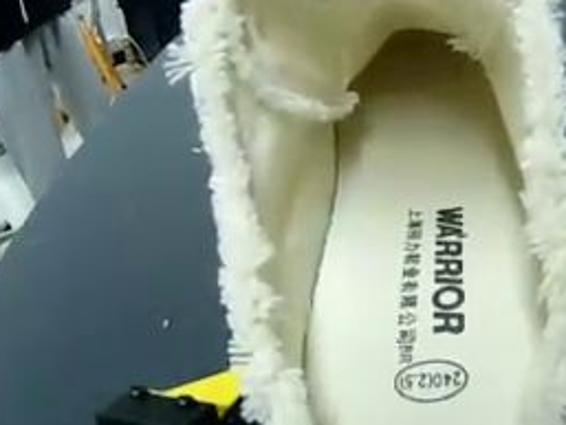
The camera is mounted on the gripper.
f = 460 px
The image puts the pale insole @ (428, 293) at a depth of 11.3 centimeters.
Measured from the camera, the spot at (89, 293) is 20.1 centimeters away.
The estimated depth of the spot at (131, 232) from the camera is 22.7 centimeters.
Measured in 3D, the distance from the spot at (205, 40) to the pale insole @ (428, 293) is 8.4 centimeters.
